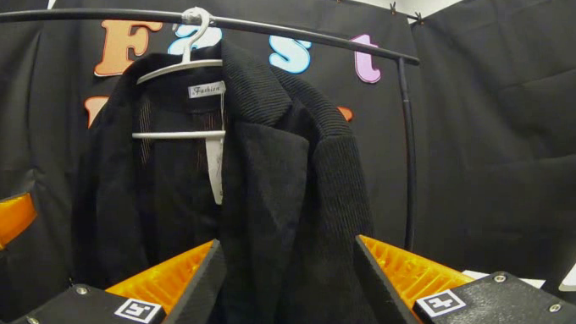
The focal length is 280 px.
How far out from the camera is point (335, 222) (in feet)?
0.804

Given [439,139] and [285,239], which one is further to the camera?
[439,139]

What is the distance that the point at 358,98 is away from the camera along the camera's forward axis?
1201 mm

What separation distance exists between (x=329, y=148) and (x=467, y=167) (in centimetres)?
121.5

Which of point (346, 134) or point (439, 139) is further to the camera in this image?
point (439, 139)

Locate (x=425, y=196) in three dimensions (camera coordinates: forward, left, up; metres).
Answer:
(1.322, -0.732, -0.239)

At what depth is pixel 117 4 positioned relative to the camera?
859mm

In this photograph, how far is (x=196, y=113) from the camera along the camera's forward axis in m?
0.321

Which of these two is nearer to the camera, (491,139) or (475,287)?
(475,287)

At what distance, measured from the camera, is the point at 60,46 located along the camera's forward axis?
0.760m

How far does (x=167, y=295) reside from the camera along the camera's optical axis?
9.8 cm

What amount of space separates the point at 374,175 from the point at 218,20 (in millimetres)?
1067

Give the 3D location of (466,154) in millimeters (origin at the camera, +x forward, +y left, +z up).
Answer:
(1139, -879, 2)

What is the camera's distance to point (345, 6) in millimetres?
1248

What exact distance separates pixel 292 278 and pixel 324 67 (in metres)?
1.098

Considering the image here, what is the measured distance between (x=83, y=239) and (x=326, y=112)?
386 millimetres

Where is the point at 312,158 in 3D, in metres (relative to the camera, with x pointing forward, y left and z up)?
(0.266, -0.025, 0.003)

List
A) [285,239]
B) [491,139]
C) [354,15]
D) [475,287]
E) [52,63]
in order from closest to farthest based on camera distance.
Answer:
[475,287] < [285,239] < [52,63] < [491,139] < [354,15]

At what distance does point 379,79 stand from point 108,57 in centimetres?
126.9

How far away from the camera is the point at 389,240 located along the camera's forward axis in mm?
1252

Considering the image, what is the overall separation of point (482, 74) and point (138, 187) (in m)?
1.460

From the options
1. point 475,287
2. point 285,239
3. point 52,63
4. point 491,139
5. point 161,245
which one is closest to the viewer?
point 475,287

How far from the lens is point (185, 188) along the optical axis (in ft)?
1.079
